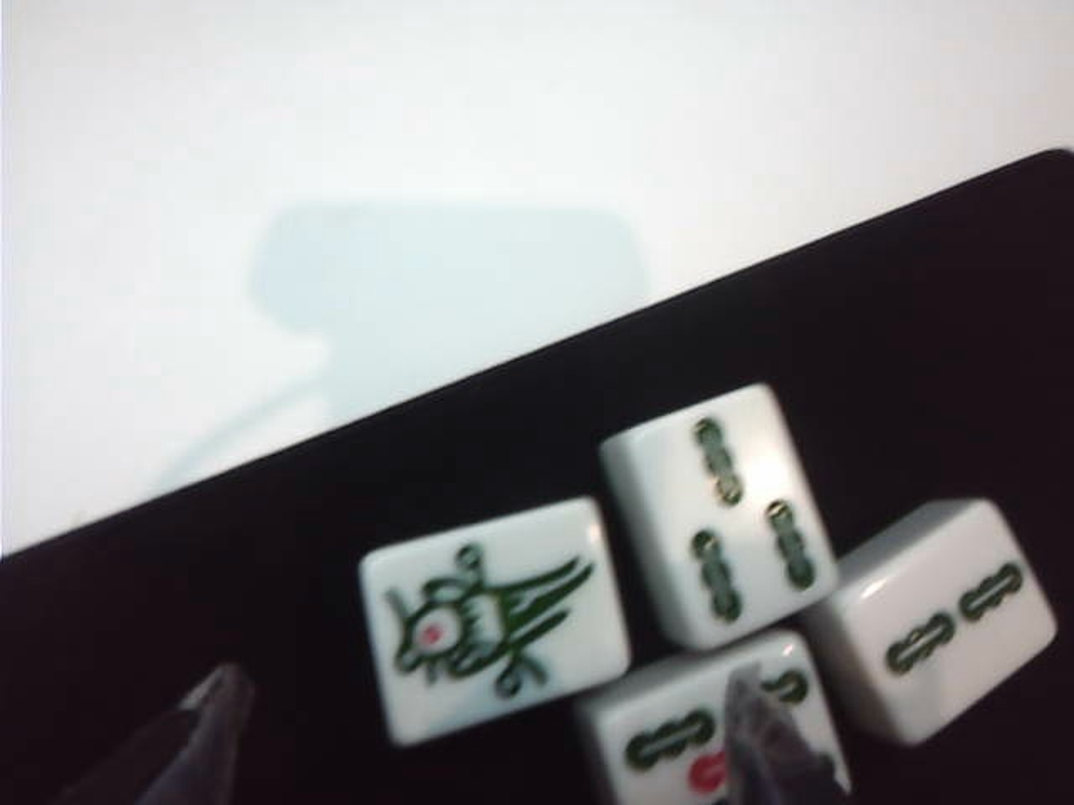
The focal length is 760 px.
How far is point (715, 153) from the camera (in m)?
0.19
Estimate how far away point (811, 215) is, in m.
0.19
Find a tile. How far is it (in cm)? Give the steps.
Pixel: (494, 616)
Edge pixels: (372, 651), (616, 590)
Size in pixels = √((616 − 372)² + (651 − 590)²) = 252 px
Physical size ≈ 4.6 cm
Depth = focal length × physical size ÷ size in pixels = 760 × 4.6 ÷ 252 = 13.9 cm
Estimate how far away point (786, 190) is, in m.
0.19
